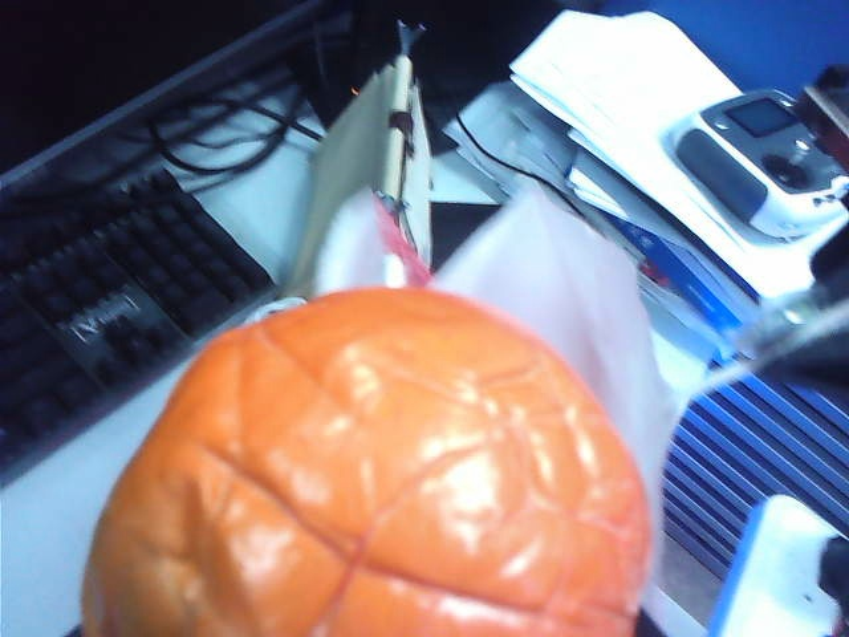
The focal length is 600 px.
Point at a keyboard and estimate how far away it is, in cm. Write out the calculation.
Position in the image: (116, 282)
Edge pixels: (28, 231), (140, 387)
Size in the image = √((140 - 28)² + (387 - 231)²) = 192 px
Physical size ≈ 14.3 cm
Depth = focal length × physical size / size in the image = 600 × 14.3 / 192 = 44.7 cm
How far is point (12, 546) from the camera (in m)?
0.363
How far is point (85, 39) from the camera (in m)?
0.332
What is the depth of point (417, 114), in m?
0.515
